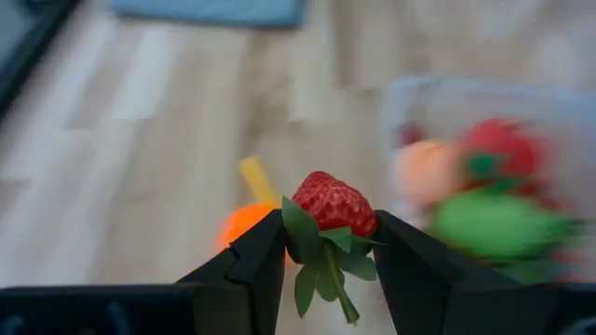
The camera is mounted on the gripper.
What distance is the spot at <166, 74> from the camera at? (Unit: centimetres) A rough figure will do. ~31 centimetres
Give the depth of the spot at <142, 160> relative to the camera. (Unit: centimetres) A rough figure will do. ~26 centimetres
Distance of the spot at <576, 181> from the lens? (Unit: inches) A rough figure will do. ~10 inches
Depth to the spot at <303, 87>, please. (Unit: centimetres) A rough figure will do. ~30 centimetres
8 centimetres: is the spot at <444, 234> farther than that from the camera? yep
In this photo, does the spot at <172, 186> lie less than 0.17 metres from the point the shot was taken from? nope
